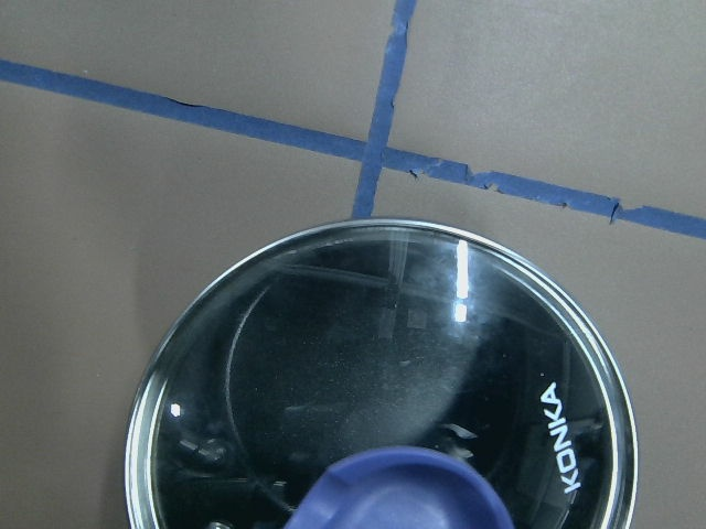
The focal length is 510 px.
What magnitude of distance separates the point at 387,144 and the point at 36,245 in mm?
184

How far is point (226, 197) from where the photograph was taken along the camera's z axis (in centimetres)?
25.8

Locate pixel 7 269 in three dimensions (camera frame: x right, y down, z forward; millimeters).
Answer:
(-175, 1, 258)

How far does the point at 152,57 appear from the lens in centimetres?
25.2

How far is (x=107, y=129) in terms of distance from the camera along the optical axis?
0.254 metres

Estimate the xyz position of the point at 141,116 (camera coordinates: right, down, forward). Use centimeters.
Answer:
(-10.5, -7.5, 25.4)

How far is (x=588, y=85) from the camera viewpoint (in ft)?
0.844

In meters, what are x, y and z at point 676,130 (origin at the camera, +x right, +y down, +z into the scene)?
(0.164, -0.070, 0.260)

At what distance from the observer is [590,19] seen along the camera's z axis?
0.835ft

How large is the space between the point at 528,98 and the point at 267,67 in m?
0.131

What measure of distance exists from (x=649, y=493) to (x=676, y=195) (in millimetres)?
160

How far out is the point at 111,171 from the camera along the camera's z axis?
0.256 metres

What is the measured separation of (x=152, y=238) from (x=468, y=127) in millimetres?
168

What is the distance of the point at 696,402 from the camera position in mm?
272

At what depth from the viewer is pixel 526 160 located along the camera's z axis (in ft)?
0.851

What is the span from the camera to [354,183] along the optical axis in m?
0.258

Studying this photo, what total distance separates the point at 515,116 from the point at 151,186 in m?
0.186

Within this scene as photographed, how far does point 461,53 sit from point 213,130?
129mm
